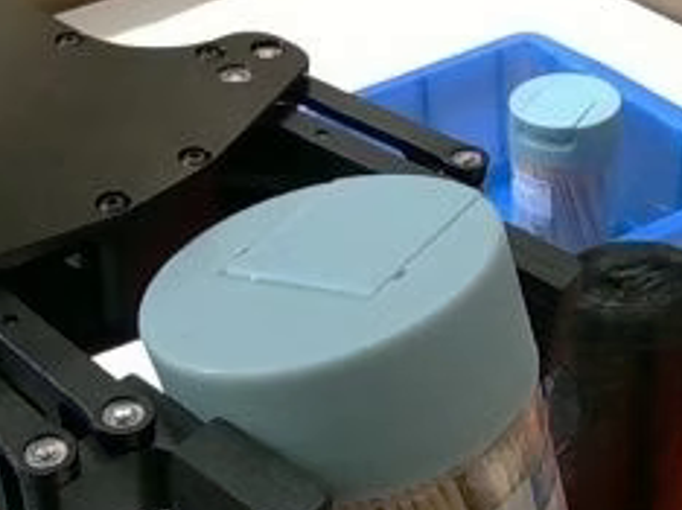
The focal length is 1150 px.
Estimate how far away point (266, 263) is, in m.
0.147
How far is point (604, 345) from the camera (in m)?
0.274
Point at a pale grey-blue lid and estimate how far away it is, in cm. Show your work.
Position in the image: (348, 322)
Edge pixels: (164, 389), (519, 295)
Size in pixels = sqrt((519 - 164)**2 + (389 - 295)**2) = 367 px
Physical size ~ 4.4 cm
Distance from the camera = focal length * physical size / size in pixels = 1150 * 4.4 / 367 = 13.8 cm
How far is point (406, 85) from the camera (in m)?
0.564
